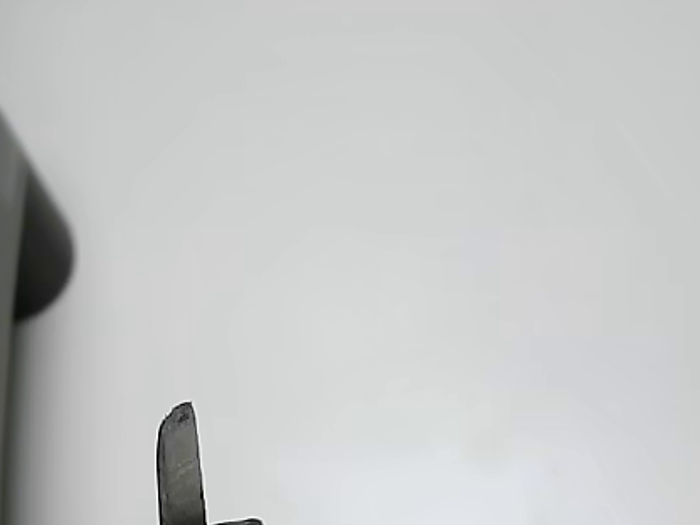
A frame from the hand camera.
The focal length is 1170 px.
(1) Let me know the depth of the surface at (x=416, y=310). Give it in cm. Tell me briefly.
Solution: The depth of the surface at (x=416, y=310) is 31.3cm.
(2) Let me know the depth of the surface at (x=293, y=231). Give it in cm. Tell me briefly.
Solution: The depth of the surface at (x=293, y=231) is 32.9cm.
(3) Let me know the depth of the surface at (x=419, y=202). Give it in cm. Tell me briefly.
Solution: The depth of the surface at (x=419, y=202) is 32.9cm.
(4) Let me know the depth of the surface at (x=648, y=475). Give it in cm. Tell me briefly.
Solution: The depth of the surface at (x=648, y=475) is 28.4cm.
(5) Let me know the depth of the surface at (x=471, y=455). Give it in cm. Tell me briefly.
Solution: The depth of the surface at (x=471, y=455) is 29.2cm.
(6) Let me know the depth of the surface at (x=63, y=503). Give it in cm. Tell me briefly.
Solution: The depth of the surface at (x=63, y=503) is 30.1cm.
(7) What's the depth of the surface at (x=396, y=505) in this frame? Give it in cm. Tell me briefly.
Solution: Seen from the camera, the surface at (x=396, y=505) lies at a depth of 28.9cm.
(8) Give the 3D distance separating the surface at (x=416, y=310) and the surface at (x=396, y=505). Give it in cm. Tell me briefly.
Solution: Taking depth into account, the surface at (x=416, y=310) and the surface at (x=396, y=505) are 5.4cm apart.
